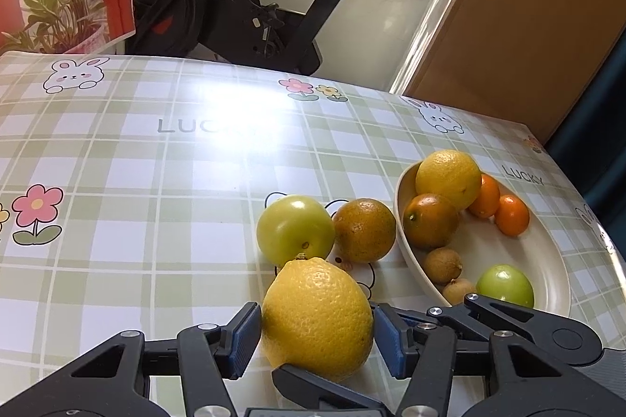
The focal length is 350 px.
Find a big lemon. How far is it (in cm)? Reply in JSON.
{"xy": [318, 317], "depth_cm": 13.4}
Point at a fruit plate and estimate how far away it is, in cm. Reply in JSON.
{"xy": [496, 252], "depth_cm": 29.0}
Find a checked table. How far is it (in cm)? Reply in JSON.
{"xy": [111, 174], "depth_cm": 22.2}
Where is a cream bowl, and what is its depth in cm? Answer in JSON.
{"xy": [554, 268], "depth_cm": 28.2}
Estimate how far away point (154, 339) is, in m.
0.166
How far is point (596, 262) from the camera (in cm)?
35.0
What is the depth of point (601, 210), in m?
0.514
